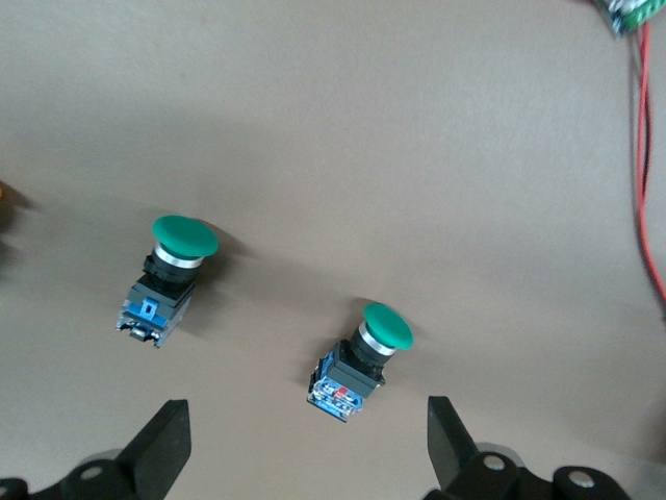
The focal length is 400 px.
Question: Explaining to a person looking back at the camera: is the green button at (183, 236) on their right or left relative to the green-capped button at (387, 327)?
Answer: right

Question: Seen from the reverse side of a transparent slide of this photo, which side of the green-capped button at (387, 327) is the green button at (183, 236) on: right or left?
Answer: right

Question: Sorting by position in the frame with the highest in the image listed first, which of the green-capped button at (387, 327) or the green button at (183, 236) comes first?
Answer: the green button

